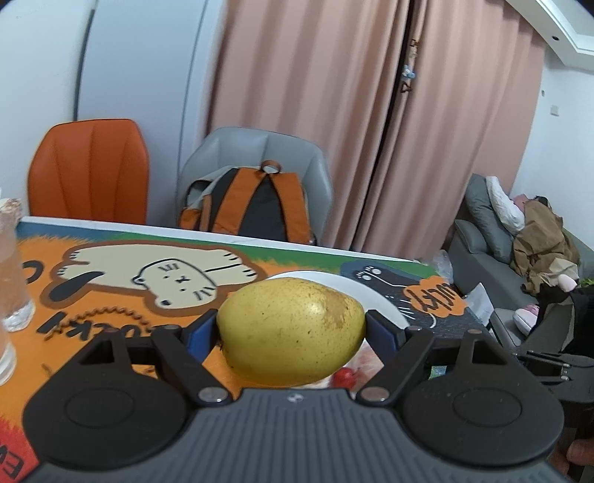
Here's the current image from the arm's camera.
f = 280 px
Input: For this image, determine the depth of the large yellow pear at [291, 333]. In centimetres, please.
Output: 11 cm
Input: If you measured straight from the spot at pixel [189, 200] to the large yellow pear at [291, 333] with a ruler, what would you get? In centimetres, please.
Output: 72 cm
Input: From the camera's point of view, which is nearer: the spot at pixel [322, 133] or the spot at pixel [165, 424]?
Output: the spot at pixel [165, 424]
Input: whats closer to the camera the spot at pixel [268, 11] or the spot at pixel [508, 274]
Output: the spot at pixel [268, 11]
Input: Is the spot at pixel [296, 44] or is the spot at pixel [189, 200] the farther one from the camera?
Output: the spot at pixel [296, 44]
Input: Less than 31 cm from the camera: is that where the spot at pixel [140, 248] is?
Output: no
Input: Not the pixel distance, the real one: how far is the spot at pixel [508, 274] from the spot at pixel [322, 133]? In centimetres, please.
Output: 156 cm
